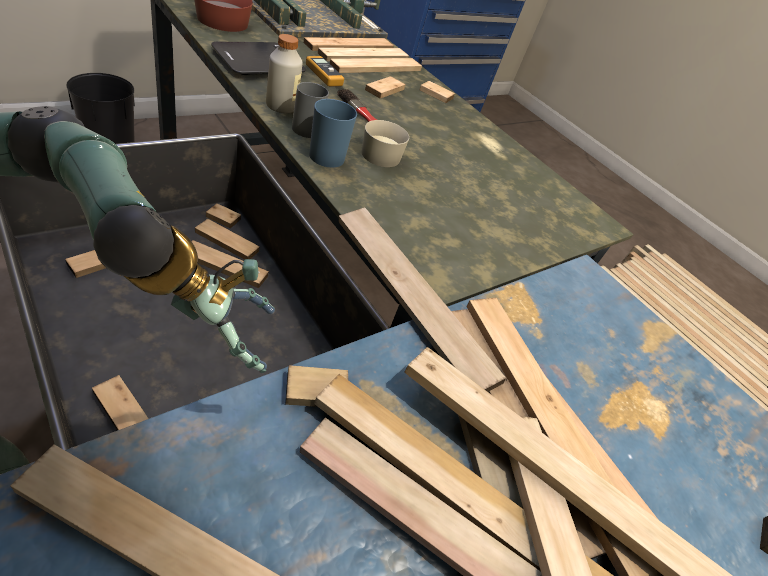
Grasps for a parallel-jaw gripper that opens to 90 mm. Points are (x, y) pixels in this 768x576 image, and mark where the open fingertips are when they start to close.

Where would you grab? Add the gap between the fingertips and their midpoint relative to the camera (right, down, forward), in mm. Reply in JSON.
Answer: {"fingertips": [[310, 121], [354, 134]], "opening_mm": 90, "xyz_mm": [-103, -321, 999]}

